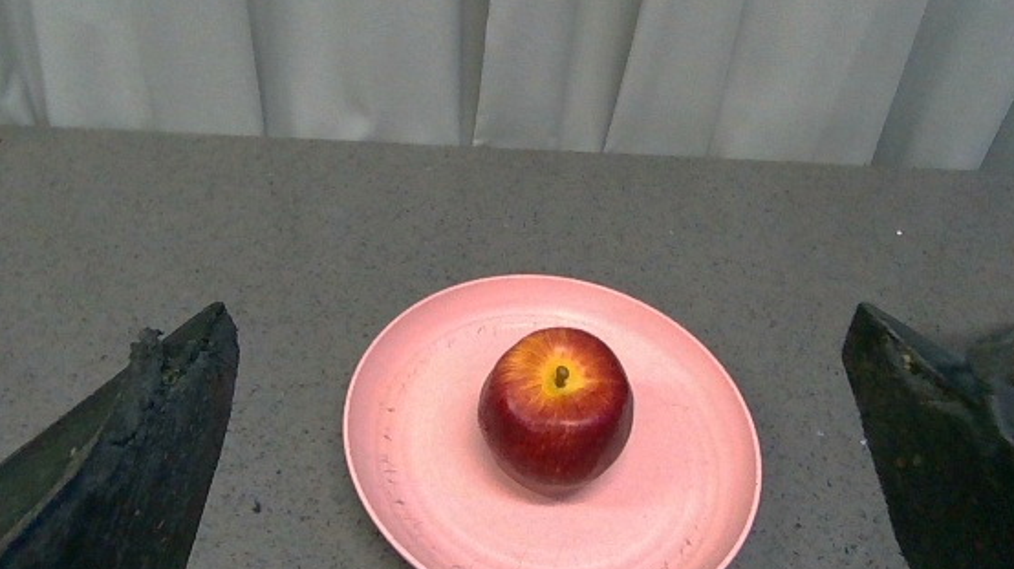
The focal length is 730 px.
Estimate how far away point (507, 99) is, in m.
0.671
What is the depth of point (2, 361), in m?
0.452
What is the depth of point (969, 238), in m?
0.624
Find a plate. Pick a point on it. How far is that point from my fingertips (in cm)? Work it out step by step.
Where the fingertips would meet: at (539, 327), depth ≈ 10.2 cm
Plate: at (623, 549), depth ≈ 36.6 cm
Ahead = object depth − fingertip depth = 36.6 − 10.2 = 26.4 cm
Right of the fingertips ≈ 6.9 cm
Down from the fingertips ≈ 16.0 cm
Distance = √(ahead² + right² + down²) = √(26.4² + 6.9² + 16.0²) = 31.6 cm
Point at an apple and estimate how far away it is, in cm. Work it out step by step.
Pixel: (559, 394)
Opposite edges: (521, 339), (592, 480)
Size in the image = √((592 − 521)² + (480 − 339)²) = 158 px
True size ≈ 7.6 cm
Depth = focal length × true size ÷ size in the image = 730 × 7.6 ÷ 158 = 35.1 cm
